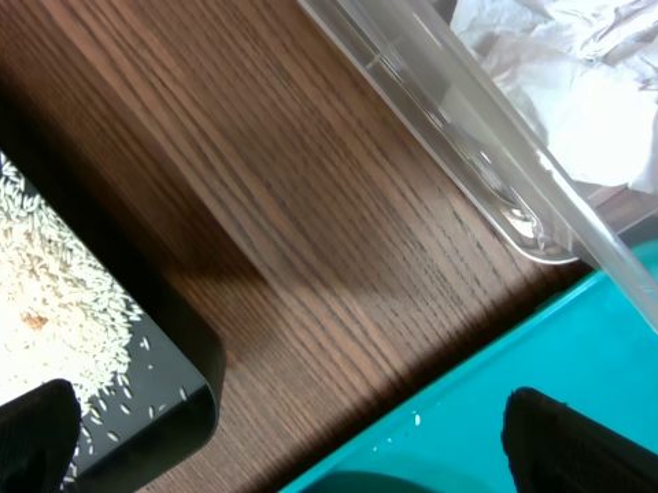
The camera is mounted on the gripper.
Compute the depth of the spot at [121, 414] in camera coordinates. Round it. 9 inches.
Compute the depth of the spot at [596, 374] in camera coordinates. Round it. 9 inches.
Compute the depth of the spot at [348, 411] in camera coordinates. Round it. 9 inches.
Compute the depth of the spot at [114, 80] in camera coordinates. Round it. 8 inches.
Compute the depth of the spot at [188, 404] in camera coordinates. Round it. 9 inches.
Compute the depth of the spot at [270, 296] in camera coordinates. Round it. 8 inches.
